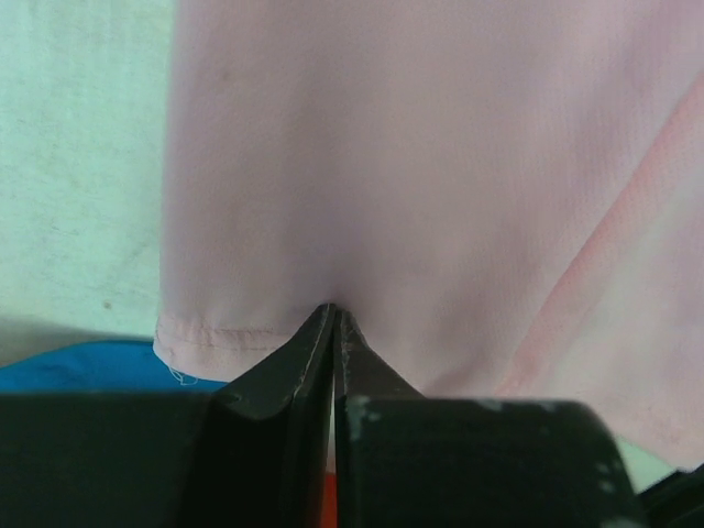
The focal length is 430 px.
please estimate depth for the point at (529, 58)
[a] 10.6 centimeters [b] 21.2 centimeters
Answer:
a
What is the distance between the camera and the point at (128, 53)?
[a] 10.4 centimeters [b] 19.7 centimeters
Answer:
a
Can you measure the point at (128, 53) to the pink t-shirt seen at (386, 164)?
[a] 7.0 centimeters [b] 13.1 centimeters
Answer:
a
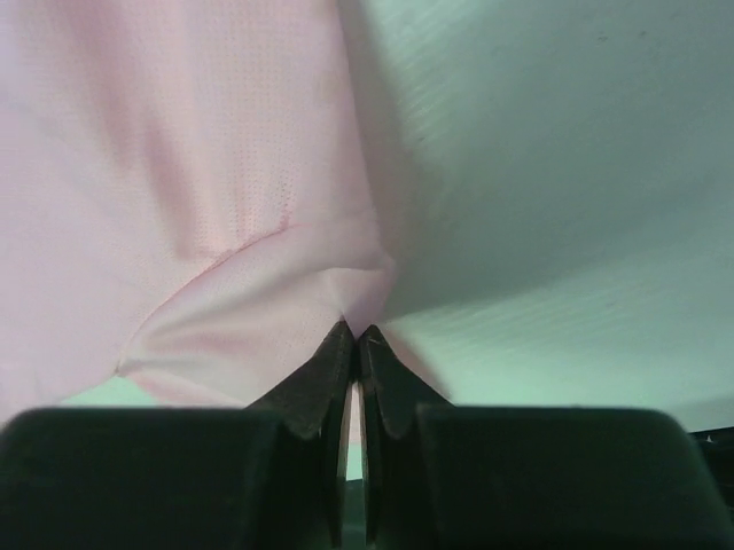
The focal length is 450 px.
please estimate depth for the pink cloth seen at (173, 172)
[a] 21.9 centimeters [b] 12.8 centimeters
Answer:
b
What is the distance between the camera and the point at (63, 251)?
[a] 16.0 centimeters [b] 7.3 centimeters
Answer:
a
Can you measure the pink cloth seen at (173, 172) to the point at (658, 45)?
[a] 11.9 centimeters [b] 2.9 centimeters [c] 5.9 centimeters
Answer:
a
